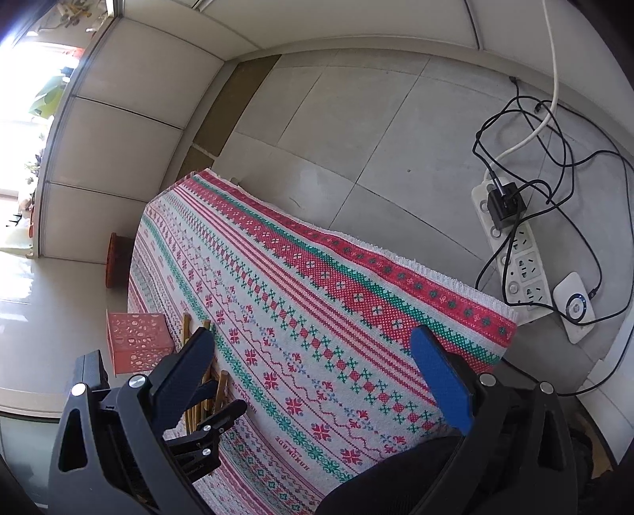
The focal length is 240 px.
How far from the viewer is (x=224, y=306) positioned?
8.73 inches

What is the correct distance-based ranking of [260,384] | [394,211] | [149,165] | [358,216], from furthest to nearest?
[149,165]
[358,216]
[394,211]
[260,384]

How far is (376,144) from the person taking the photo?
0.43 metres

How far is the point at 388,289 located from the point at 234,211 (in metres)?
0.18

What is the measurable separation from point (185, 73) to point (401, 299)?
48.93 inches

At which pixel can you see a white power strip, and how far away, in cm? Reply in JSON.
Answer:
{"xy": [515, 254], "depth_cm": 24.6}

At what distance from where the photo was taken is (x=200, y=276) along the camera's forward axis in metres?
0.26

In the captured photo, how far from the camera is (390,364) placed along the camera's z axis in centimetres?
12.1

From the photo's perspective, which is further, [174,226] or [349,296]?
[174,226]

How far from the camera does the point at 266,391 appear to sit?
17.8 cm

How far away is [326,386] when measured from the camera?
0.14m

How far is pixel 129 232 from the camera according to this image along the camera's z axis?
100.7 cm

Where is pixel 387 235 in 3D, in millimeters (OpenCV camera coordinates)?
(128, -45, 405)

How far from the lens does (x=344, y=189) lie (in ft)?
1.52

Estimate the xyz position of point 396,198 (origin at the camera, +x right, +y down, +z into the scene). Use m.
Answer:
(0.144, -0.110, 0.398)

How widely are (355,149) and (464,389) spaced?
1.576ft

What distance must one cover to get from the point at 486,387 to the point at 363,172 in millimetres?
440

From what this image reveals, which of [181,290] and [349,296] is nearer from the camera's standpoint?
[349,296]
